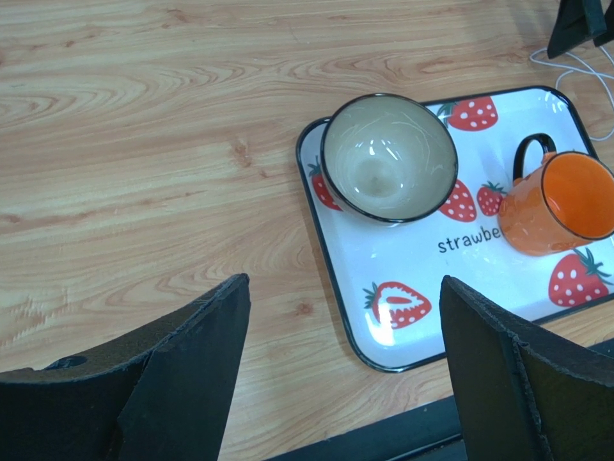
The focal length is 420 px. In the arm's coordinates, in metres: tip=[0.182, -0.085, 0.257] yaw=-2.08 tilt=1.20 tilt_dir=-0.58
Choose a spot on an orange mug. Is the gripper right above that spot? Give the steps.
Orange mug: pixel (552, 228)
Where the gripper would land: (295, 338)
Offset right in the image ≈ 0.227 m
Offset up in the image ≈ 0.100 m
Image right, in the arm's axes = (cos(yaw), sin(yaw)) = (cos(-2.08), sin(-2.08)) = (-0.487, -0.873)
Image up, in the arm's axes = (-sin(yaw), cos(yaw)) = (0.873, -0.487)
Move = offset right * image right + offset up * image up = 0.227 * (-0.487, -0.873) + 0.100 * (0.873, -0.487) = (-0.023, -0.247) m
Goal = tip + move = (0.182, -0.085) + (-0.023, -0.247) = (0.159, -0.332) m
Length of the move = sqrt((-0.023)^2 + (-0.247)^2) = 0.248 m
Lined up (within 0.02 m)? 0.248 >= 0.02, so no
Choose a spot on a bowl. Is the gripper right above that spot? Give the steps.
Bowl: pixel (387, 145)
Where the gripper would land: (295, 338)
Offset right in the image ≈ 0.082 m
Offset up in the image ≈ 0.194 m
Image right, in the arm's axes = (cos(yaw), sin(yaw)) = (cos(-2.08), sin(-2.08)) = (-0.487, -0.873)
Image up, in the arm's axes = (-sin(yaw), cos(yaw)) = (0.873, -0.487)
Move = offset right * image right + offset up * image up = 0.082 * (-0.487, -0.873) + 0.194 * (0.873, -0.487) = (0.129, -0.166) m
Goal = tip + move = (0.182, -0.085) + (0.129, -0.166) = (0.311, -0.251) m
Length of the move = sqrt(0.129^2 + (-0.166)^2) = 0.210 m
Lined up (within 0.02 m)? 0.210 >= 0.02, so no
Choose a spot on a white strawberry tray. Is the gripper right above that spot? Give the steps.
White strawberry tray: pixel (390, 263)
Where the gripper would land: (295, 338)
Offset right in the image ≈ 0.091 m
Offset up in the image ≈ 0.076 m
Image right, in the arm's axes = (cos(yaw), sin(yaw)) = (cos(-2.08), sin(-2.08)) = (-0.487, -0.873)
Image up, in the arm's axes = (-sin(yaw), cos(yaw)) = (0.873, -0.487)
Move = offset right * image right + offset up * image up = 0.091 * (-0.487, -0.873) + 0.076 * (0.873, -0.487) = (0.022, -0.116) m
Goal = tip + move = (0.182, -0.085) + (0.022, -0.116) = (0.204, -0.201) m
Length of the move = sqrt(0.022^2 + (-0.116)^2) = 0.118 m
Lined up (within 0.02 m)? 0.118 >= 0.02, so no
